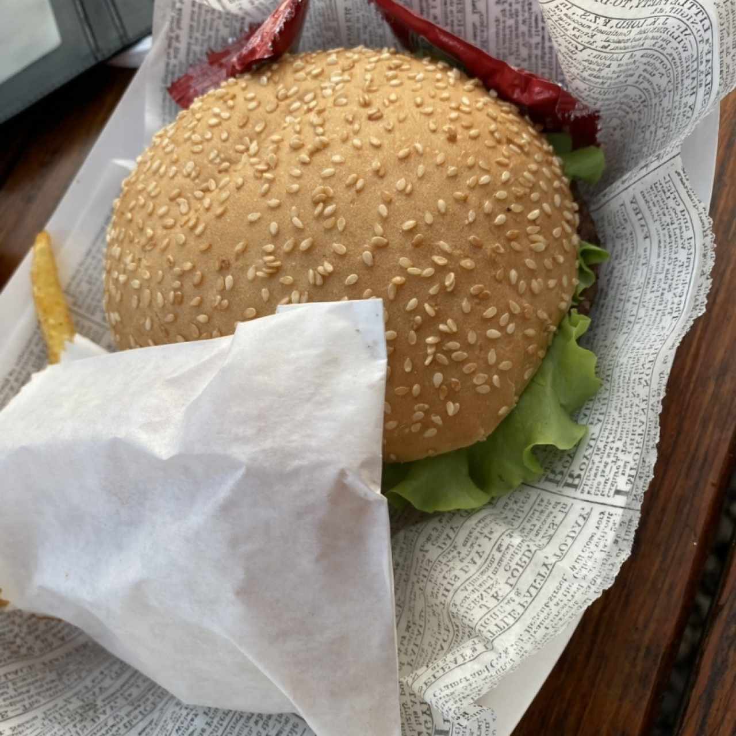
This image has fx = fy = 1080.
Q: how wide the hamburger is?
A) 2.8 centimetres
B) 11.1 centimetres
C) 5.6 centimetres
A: B)
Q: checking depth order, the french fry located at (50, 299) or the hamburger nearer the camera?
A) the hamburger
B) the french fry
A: A)
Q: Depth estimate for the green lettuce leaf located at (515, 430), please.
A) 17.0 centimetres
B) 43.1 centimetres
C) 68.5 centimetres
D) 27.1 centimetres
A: D)
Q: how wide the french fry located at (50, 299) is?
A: 0.9 centimetres
